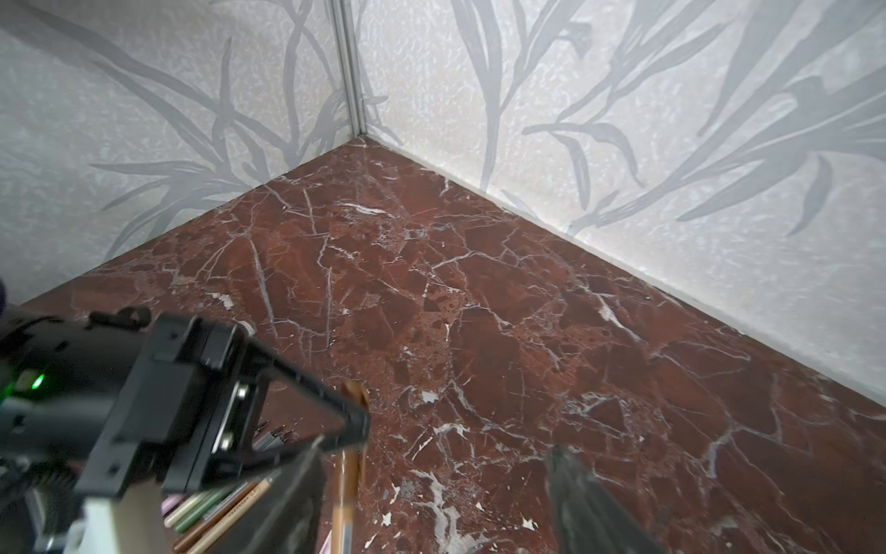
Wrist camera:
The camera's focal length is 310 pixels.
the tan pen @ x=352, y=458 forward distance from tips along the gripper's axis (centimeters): 5.2
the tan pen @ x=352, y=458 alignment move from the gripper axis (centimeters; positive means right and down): (-4.2, 7.4)
